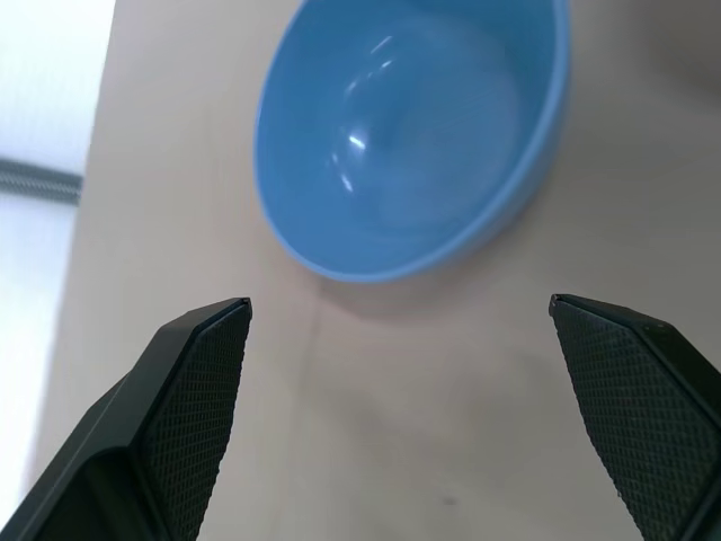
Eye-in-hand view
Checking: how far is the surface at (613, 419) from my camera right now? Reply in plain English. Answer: Approximately 7.9 centimetres.
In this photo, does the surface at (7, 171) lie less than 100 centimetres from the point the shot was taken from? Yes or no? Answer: yes
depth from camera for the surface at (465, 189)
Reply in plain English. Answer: 18.7 centimetres, roughly.
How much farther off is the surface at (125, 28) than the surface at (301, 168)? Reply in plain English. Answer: 29.0 centimetres farther.
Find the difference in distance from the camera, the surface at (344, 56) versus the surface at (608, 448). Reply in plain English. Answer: Looks like 13.1 centimetres.
